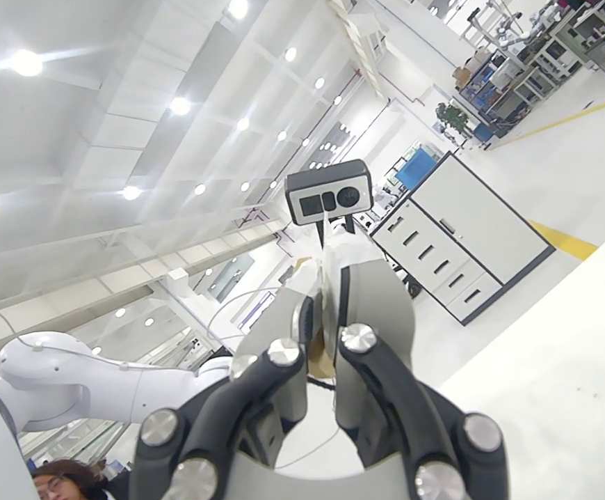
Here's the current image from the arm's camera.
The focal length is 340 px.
* **nearer the camera, the surface at (x=507, y=399) or the surface at (x=240, y=438):** the surface at (x=240, y=438)
* **the surface at (x=581, y=446) z distance from camera:** 29.7 centimetres
* **the surface at (x=227, y=387) camera depth:** 8.0 centimetres
* **viewer distance to the surface at (x=220, y=393):** 7.8 centimetres
* **the surface at (x=405, y=342) observed depth:** 10.0 centimetres
* **the surface at (x=240, y=438) / the surface at (x=581, y=446) distance:** 38.7 centimetres
* **viewer distance to the surface at (x=39, y=145):** 300.6 centimetres
